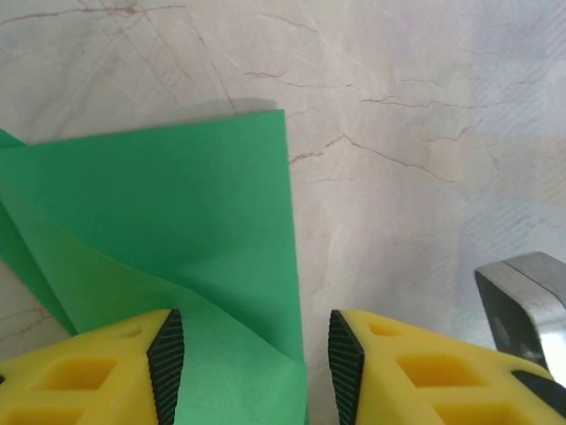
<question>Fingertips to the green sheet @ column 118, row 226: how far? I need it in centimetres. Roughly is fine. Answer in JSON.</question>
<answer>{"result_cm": 4}</answer>
